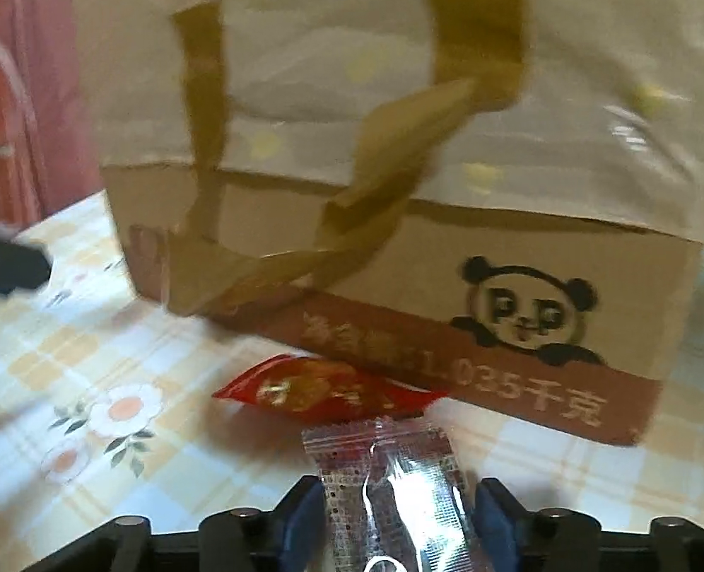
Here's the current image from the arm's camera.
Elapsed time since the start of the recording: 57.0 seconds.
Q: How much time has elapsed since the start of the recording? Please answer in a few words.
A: 57.0 seconds
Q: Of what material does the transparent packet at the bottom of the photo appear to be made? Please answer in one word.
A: Plastic
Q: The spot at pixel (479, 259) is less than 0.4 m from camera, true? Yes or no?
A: Yes.
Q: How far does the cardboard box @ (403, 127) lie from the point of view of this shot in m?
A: 0.13 m.
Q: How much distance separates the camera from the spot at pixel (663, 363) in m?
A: 0.15 m.
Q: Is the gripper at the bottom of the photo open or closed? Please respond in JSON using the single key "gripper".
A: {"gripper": "open"}
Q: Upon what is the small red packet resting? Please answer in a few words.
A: On a floral-patterned tablecloth
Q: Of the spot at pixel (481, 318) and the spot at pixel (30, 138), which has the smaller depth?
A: The spot at pixel (481, 318).
